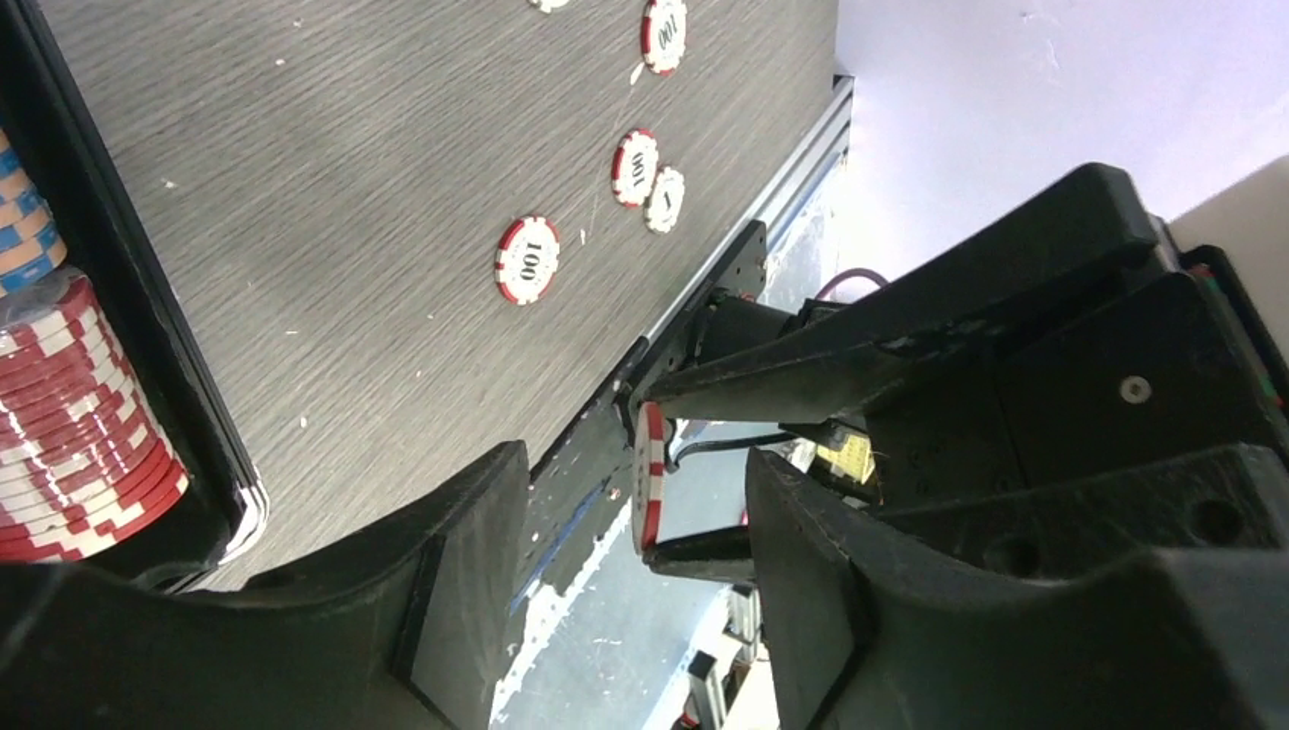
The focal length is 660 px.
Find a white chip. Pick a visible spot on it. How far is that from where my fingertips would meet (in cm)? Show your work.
Where the fingertips would meet: at (630, 447), depth ~ 14.9 cm
White chip: at (669, 186), depth ~ 38.0 cm
Forward = object depth - fingertip depth = 38.0 - 14.9 = 23.1 cm
Right of the fingertips ~ 1.8 cm
Down from the fingertips ~ -12.2 cm
Total distance = sqrt(forward**2 + right**2 + down**2) = sqrt(23.1**2 + 1.8**2 + (-12.2)**2) = 26.2 cm
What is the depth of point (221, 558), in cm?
17.2
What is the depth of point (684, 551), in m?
0.16
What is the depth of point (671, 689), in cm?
74.2
